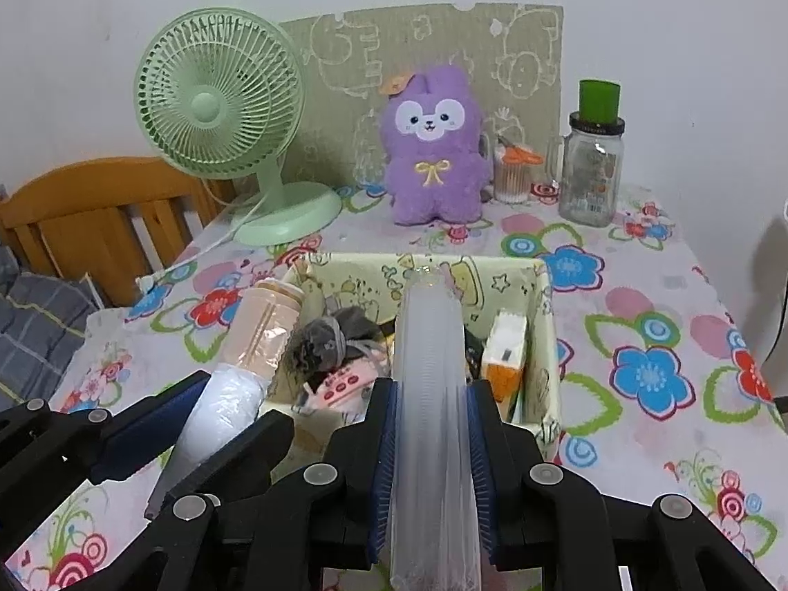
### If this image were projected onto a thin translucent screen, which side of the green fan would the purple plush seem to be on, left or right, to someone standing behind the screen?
left

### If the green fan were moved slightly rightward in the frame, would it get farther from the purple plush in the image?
no

